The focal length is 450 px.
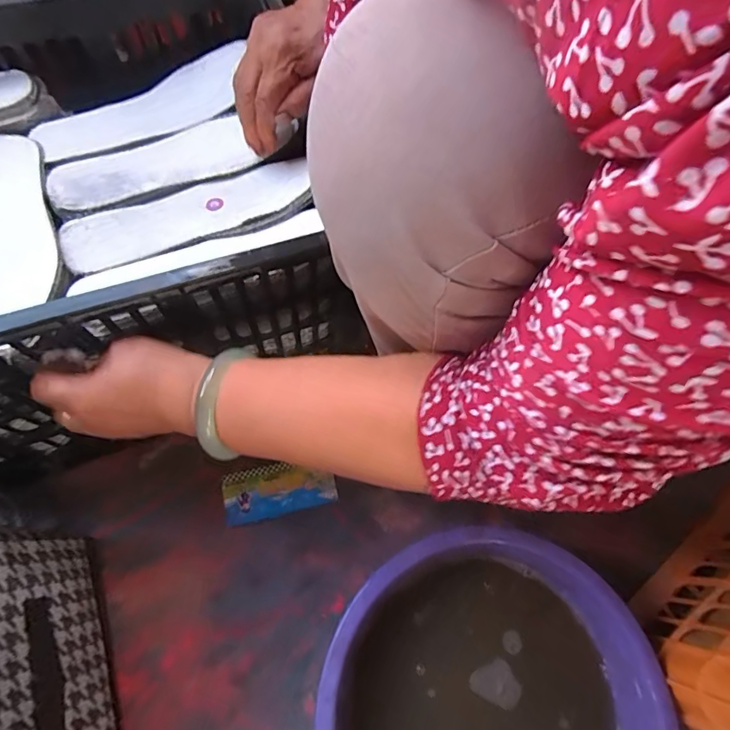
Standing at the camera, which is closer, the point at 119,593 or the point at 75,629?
the point at 75,629

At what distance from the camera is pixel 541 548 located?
1.332 feet

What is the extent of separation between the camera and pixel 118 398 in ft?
0.94

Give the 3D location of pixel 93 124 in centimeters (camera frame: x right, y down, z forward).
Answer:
(-26.2, -23.2, 43.1)

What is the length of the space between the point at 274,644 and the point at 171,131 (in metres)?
0.53

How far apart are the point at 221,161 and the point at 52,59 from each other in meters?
0.21

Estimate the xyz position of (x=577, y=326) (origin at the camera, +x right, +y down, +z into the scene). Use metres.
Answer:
(0.074, -0.013, 0.154)

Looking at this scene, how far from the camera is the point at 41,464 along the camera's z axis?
0.50 m

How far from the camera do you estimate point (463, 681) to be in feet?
1.33

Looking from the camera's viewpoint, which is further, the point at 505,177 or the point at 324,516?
the point at 324,516

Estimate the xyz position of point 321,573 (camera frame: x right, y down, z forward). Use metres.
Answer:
(-0.048, 0.228, 0.489)

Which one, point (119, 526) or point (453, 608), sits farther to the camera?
point (119, 526)

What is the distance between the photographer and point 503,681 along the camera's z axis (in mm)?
405

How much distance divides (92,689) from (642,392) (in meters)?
0.51

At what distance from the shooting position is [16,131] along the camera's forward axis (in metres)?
0.42

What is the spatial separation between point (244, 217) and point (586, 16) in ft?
1.07

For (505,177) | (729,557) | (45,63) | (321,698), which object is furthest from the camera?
(729,557)

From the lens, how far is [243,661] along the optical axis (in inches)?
17.92

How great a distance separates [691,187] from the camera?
0.307ft

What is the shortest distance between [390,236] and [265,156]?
29.7 centimetres

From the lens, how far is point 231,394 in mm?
288

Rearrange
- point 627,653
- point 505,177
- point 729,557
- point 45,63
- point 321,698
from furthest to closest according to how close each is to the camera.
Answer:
point 729,557
point 45,63
point 627,653
point 321,698
point 505,177

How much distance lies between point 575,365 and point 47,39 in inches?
22.20
